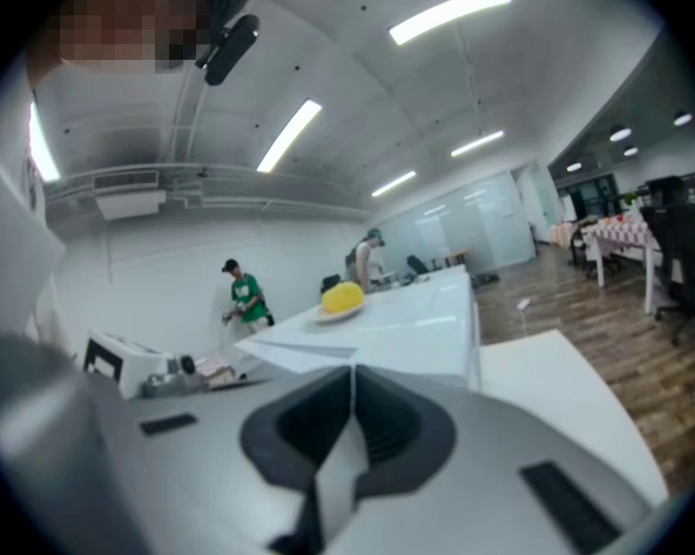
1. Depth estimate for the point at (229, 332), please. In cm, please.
roughly 257.7cm
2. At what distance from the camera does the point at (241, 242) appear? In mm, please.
roughly 3023mm
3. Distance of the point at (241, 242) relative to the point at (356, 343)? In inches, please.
roughly 140.0in
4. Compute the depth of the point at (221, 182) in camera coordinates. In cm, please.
roughly 266.7cm
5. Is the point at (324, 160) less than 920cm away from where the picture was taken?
yes
